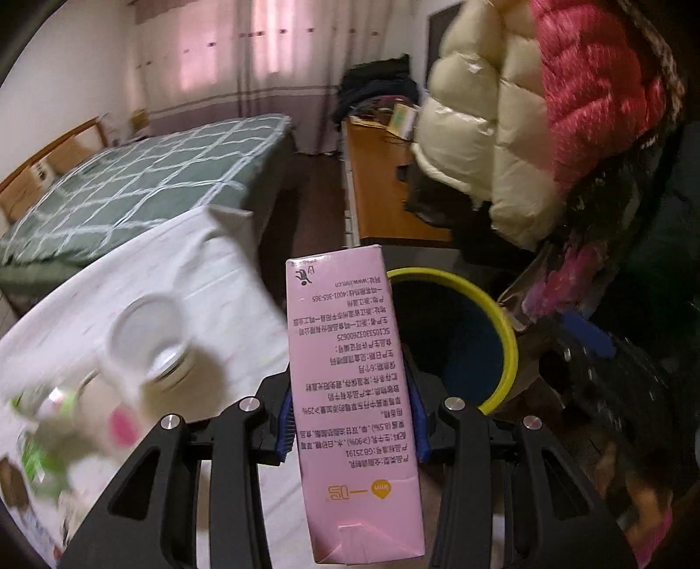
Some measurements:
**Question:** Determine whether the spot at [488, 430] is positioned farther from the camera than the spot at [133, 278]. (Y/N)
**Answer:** N

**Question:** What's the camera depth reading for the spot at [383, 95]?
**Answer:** 1759 mm

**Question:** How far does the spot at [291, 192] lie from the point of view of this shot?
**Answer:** 2164 mm

